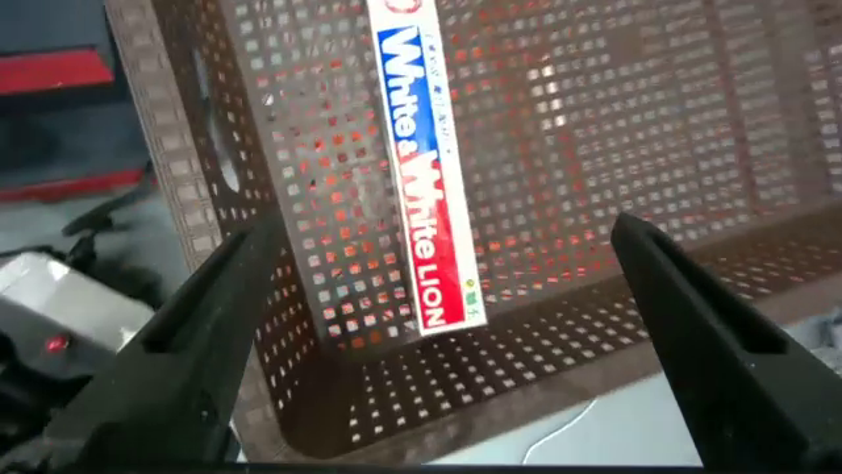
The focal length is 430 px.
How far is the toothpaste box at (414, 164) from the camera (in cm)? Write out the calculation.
Real size: about 3.4 cm
Edges: (392, 168), (457, 158)
Apparent size = sqrt((457 - 392)^2 + (168 - 158)^2) = 66 px
Depth = focal length * real size / apparent size = 430 * 3.4 / 66 = 22.2 cm
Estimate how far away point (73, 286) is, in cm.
70.0
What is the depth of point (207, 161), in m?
0.183
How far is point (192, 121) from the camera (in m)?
0.178
